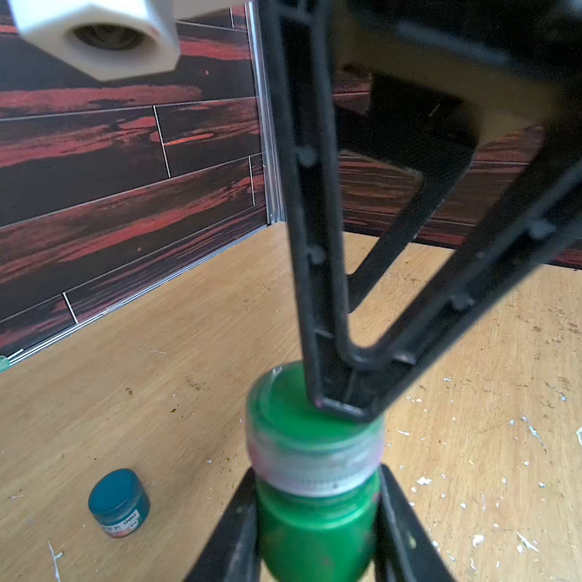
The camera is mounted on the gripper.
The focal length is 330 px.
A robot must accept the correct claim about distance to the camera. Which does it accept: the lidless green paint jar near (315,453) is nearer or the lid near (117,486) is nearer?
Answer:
The lidless green paint jar is nearer.
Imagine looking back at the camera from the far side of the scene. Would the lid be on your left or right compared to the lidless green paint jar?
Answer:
Right.
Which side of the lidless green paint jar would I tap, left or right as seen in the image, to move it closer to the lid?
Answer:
Right.
